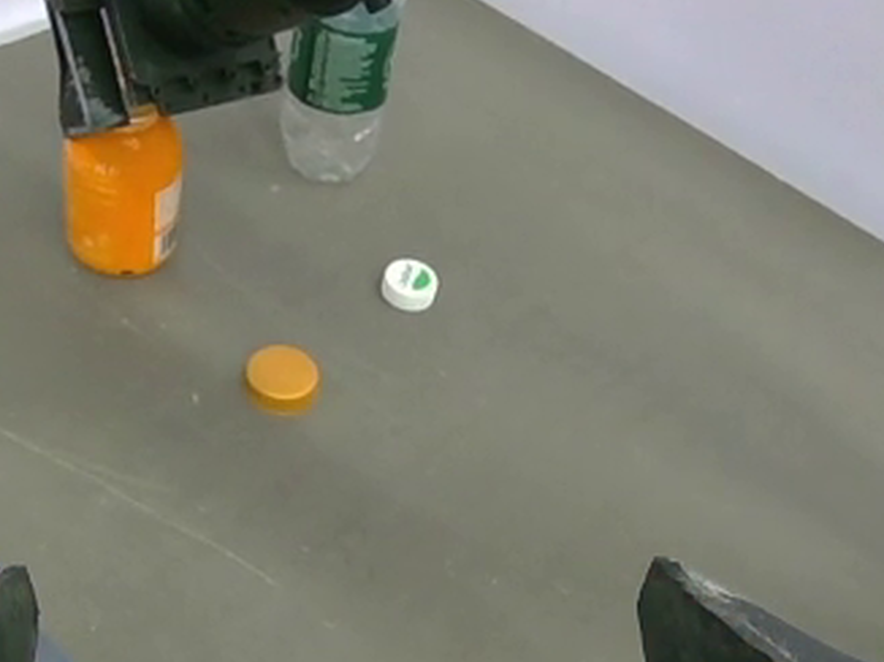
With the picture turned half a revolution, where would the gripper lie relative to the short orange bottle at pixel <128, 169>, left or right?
Left.
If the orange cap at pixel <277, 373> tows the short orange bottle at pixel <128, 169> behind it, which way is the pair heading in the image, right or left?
Right.
